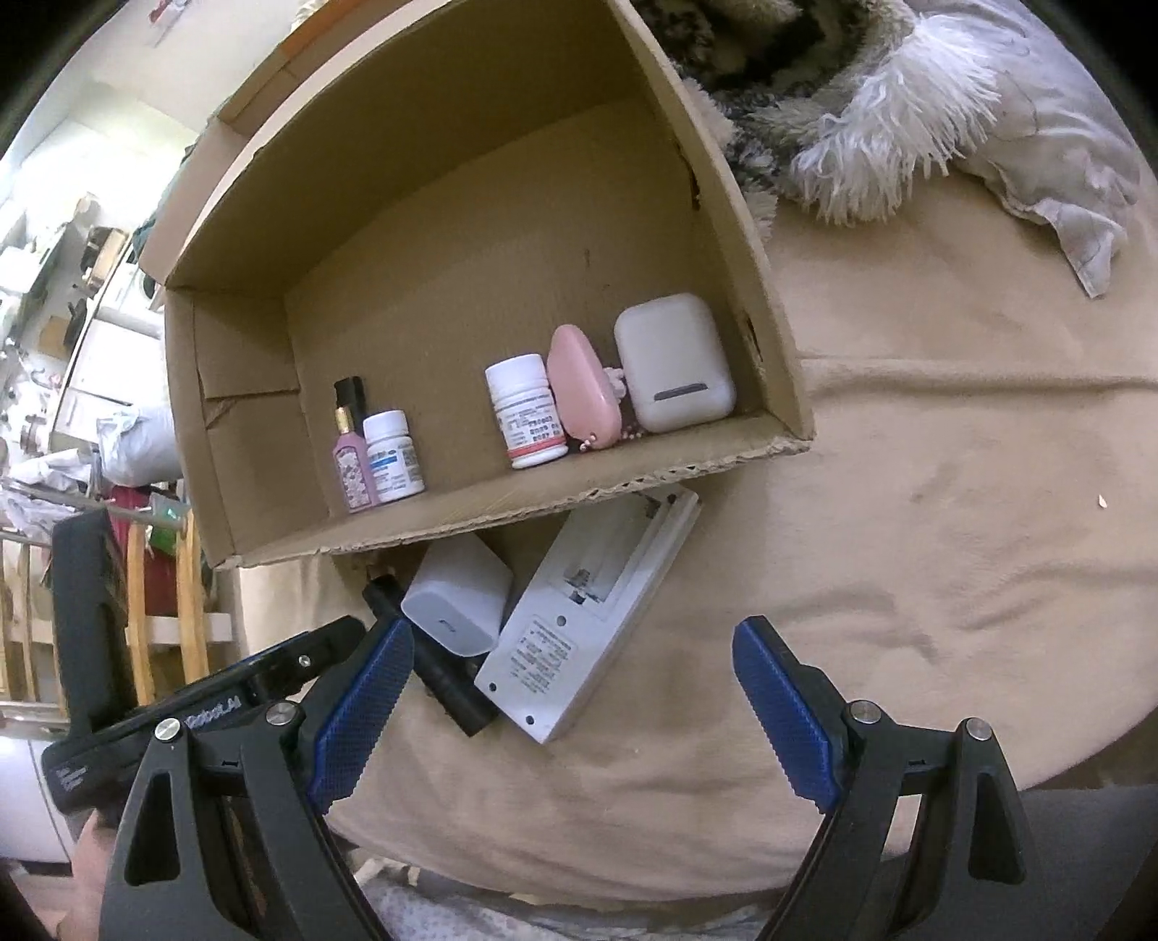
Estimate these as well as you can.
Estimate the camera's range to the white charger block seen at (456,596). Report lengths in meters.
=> About 0.17 meters
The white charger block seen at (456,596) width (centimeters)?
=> About 4 centimeters
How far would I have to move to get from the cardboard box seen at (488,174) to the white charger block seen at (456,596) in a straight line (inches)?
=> About 8 inches
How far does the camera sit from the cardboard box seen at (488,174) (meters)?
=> About 0.18 meters
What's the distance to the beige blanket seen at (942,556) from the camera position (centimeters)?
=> About 13 centimeters
